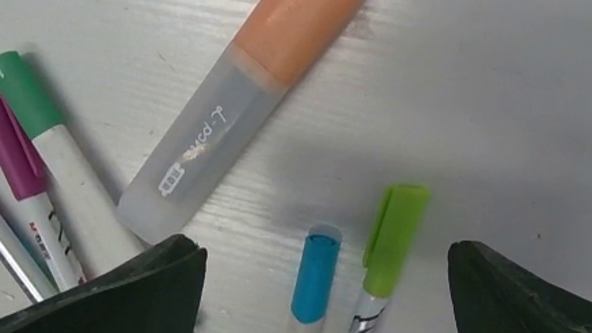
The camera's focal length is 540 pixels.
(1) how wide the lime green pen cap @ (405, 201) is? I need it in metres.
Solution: The lime green pen cap @ (405, 201): about 0.014 metres.
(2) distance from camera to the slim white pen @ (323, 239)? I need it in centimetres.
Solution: It's roughly 19.1 centimetres from the lens.
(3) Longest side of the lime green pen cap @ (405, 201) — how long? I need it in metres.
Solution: Best guess, 0.042 metres.
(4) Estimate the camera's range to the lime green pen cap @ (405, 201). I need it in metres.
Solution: Looks like 0.179 metres.
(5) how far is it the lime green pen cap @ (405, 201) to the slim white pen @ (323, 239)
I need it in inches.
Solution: 1.3 inches
